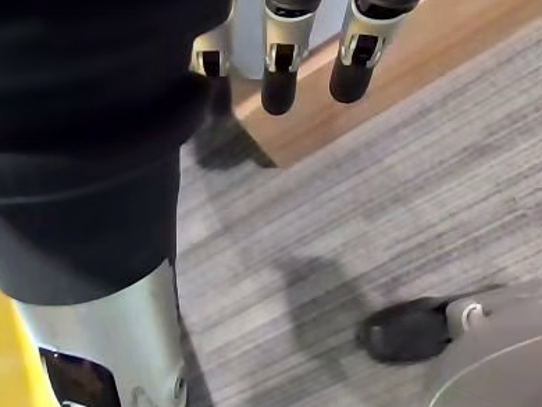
- So which is further, the floor seen at [505, 214] or the spot at pixel [146, 366]?
- the floor seen at [505, 214]
- Does the camera see the spot at pixel [207, 234] from a shorter distance than the spot at pixel [120, 392]? Return a boolean.
- false
- Would you say the spot at pixel [218, 241] sits under 100 centimetres away from the camera? Return a boolean.
- true
- How far does the camera sit from the spot at pixel [225, 153]? Use cm.
- 70.5 centimetres
- Camera-to-spot at pixel [311, 145] range? Use cm.
- 63.9 centimetres
- how far apart the spot at pixel [311, 145] and the floor seen at [505, 214]
Use cm.
- 26.0 centimetres
